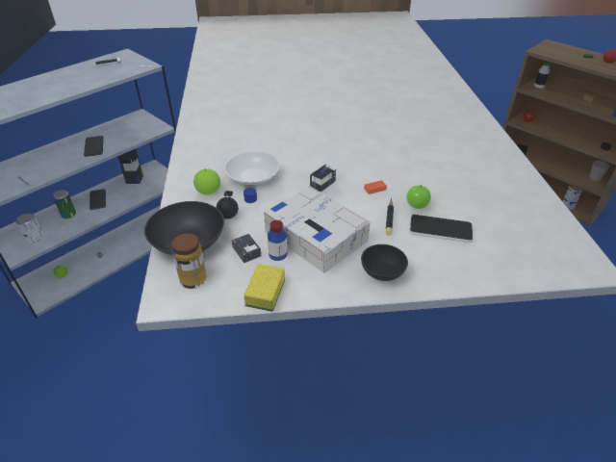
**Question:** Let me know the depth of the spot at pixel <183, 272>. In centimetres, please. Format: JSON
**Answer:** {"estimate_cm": 102}

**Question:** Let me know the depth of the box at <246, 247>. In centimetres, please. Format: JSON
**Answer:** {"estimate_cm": 112}

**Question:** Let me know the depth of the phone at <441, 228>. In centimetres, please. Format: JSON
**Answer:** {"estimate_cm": 120}

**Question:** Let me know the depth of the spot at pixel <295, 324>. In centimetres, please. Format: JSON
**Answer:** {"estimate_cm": 215}

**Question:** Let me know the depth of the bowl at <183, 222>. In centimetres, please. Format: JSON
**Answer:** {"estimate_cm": 121}

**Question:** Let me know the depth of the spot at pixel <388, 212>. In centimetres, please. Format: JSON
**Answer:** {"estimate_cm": 124}

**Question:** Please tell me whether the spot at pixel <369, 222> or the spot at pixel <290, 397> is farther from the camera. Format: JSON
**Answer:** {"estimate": "spot at pixel <290, 397>"}

